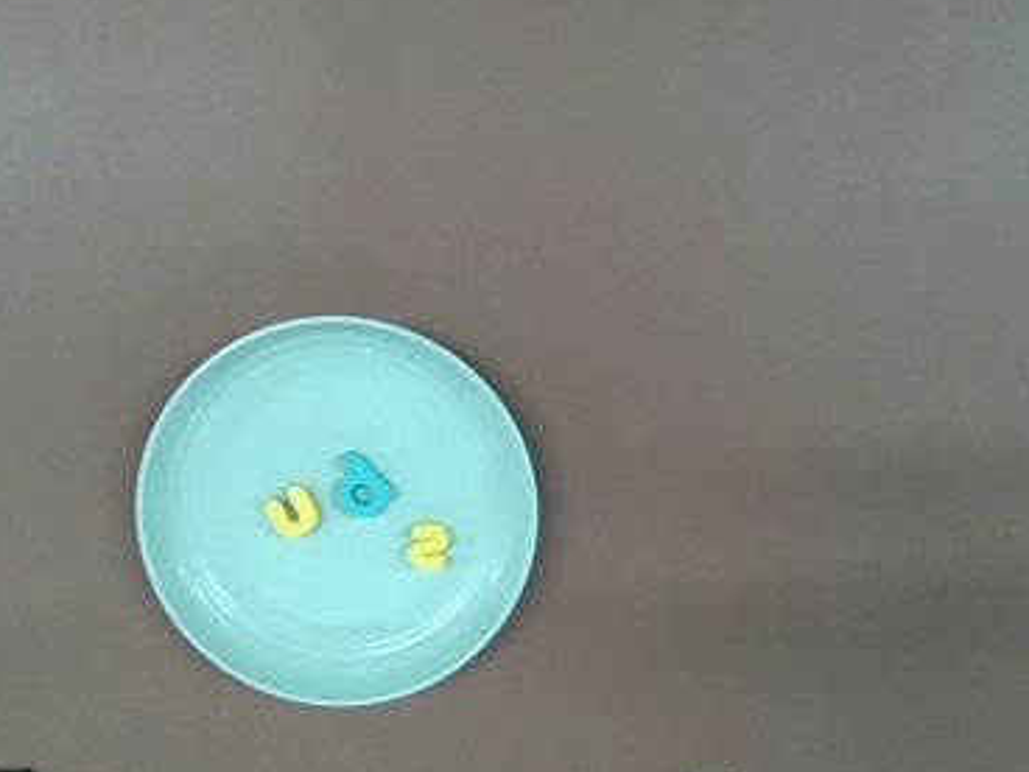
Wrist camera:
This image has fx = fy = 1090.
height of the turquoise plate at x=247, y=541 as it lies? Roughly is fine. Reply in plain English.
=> The turquoise plate at x=247, y=541 stands 20mm high.
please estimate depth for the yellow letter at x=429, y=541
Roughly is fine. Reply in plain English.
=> The distance between the lens and the yellow letter at x=429, y=541 is 552mm.
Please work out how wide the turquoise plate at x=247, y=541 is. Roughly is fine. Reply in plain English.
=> The estimated width of the turquoise plate at x=247, y=541 is 199mm.
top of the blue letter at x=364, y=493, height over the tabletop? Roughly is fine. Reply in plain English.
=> The top of the blue letter at x=364, y=493 is 15mm above the tabletop.
